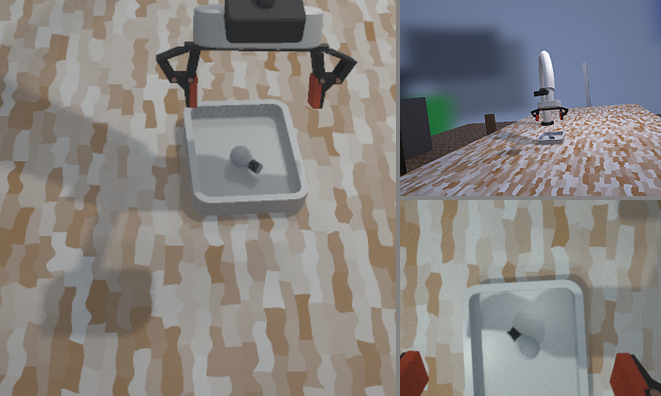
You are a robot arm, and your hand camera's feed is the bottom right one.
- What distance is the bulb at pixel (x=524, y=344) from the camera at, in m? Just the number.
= 0.194
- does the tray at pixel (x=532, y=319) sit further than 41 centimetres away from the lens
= no
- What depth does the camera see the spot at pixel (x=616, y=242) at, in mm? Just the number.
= 216
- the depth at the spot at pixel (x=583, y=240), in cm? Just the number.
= 21.7
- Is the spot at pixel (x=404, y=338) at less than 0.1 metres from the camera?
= no
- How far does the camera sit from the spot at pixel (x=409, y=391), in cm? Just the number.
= 10.6
